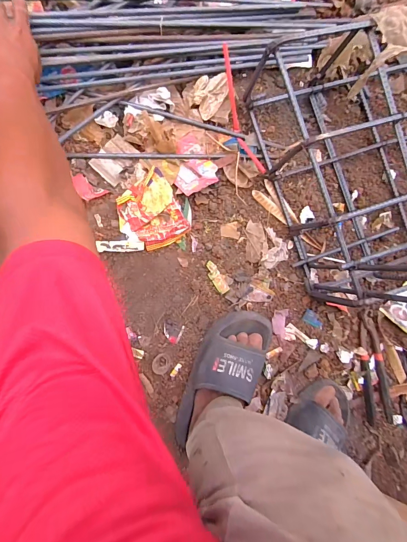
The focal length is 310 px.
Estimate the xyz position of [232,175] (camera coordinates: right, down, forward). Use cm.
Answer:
(5.3, -17.5, 57.4)

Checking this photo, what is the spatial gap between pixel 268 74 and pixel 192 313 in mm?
472

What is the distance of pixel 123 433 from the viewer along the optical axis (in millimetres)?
163

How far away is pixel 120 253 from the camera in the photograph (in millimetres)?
553

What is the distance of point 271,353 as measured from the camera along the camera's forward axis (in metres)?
0.606

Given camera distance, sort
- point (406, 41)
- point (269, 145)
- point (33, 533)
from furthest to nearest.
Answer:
point (269, 145), point (406, 41), point (33, 533)

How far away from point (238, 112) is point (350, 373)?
55.5 centimetres

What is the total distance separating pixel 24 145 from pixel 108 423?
22.6 cm

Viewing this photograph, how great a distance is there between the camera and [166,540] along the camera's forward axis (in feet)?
0.445

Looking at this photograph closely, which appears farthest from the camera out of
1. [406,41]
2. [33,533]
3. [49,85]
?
[49,85]

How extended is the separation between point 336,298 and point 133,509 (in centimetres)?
56.3

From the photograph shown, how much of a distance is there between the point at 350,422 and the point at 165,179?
59.9cm

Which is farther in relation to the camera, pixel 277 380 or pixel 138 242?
pixel 277 380

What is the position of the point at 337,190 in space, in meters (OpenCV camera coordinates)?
(0.257, -0.154, 0.602)

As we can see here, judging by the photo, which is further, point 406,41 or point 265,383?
point 265,383

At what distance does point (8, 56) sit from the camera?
1.165ft

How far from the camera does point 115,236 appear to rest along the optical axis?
0.542 metres

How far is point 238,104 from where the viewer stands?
1.922 ft

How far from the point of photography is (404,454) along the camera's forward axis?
66.9 centimetres

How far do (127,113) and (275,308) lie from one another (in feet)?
1.438

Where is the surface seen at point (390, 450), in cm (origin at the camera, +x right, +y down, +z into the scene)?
(39.2, 37.7, 66.0)

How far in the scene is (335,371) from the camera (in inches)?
24.71

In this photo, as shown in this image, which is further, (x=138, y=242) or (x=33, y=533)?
(x=138, y=242)
